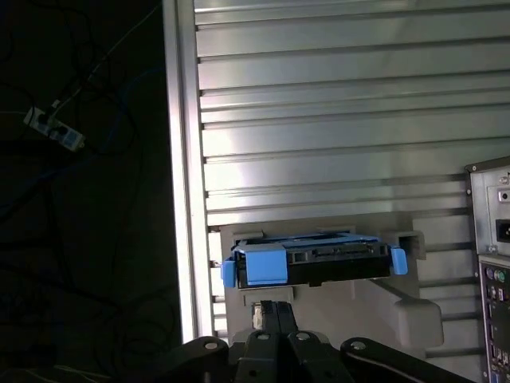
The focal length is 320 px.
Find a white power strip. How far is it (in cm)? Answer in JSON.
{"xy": [53, 129], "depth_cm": 118.9}
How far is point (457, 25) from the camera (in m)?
0.37
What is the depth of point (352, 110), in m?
0.37
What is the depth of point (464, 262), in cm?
35.8
